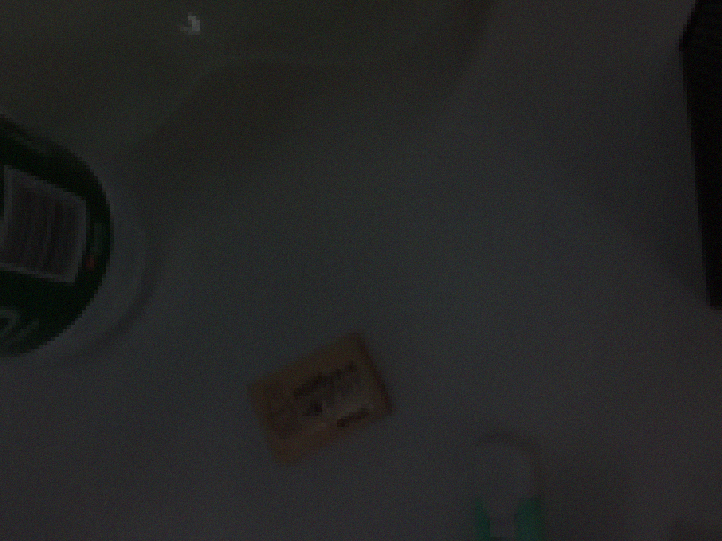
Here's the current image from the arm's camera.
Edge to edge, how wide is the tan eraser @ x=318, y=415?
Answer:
2.2cm
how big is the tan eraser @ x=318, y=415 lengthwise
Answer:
3.2cm
